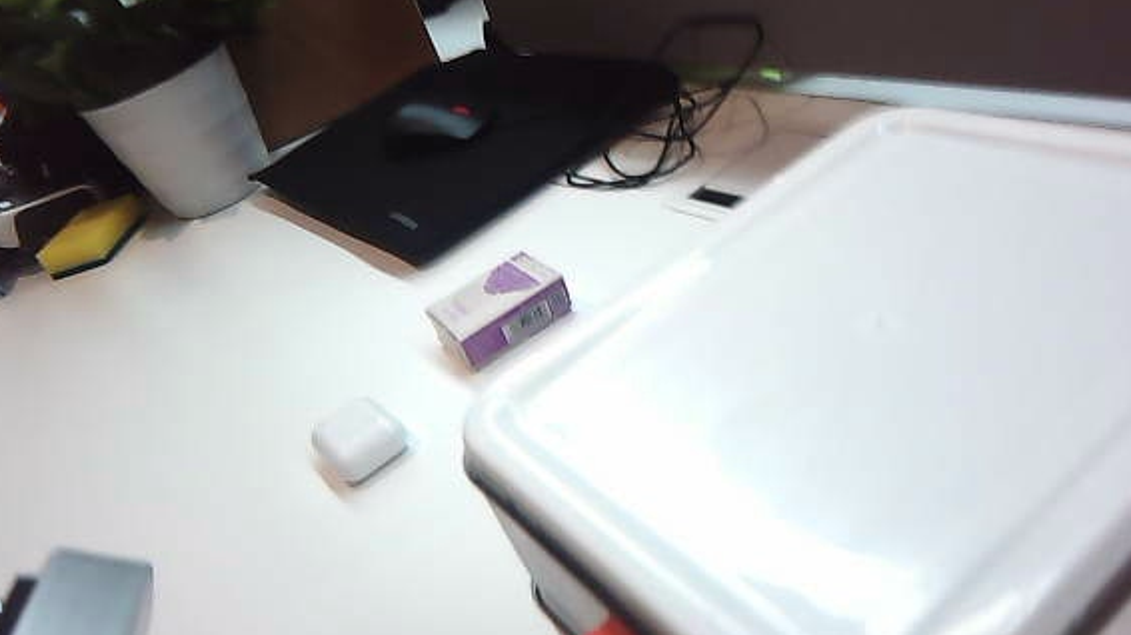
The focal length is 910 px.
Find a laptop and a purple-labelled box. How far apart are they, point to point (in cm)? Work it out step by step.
Laptop: at (472, 142), depth ~ 75.7 cm
Purple-labelled box: at (500, 312), depth ~ 52.1 cm
Difference across the image ~ 15.7 cm
Depth difference = 75.7 - 52.1 = 23.6 cm
Straight-line distance = sqrt(difference across the image**2 + depth difference**2) = sqrt(15.7**2 + 23.6**2) = 28.3 cm
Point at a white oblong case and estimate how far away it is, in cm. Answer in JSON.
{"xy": [360, 440], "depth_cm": 48.2}
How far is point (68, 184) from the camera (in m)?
0.977
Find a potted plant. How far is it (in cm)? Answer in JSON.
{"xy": [168, 100], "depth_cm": 84.8}
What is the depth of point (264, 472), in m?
0.524
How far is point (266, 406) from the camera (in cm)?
58.1
